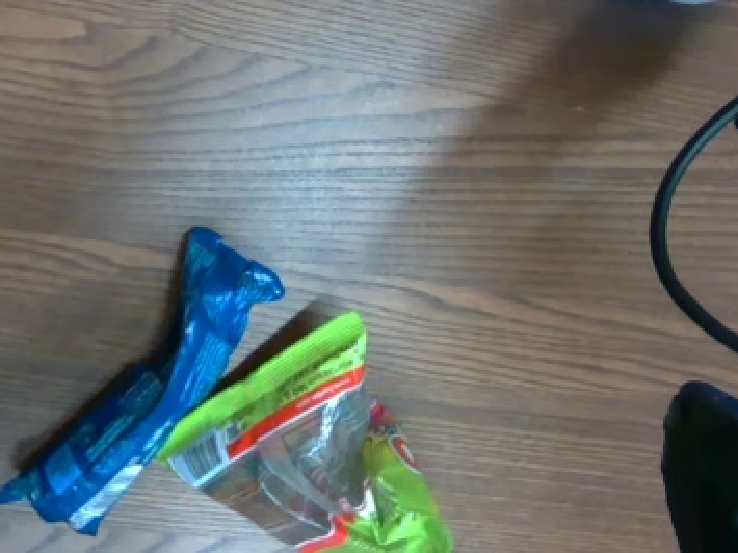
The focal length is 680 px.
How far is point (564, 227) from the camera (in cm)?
43.5
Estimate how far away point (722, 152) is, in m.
0.457
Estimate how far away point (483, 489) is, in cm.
42.1
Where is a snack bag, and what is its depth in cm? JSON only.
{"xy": [287, 448], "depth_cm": 34.5}
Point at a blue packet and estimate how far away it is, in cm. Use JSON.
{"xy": [80, 477], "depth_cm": 34.1}
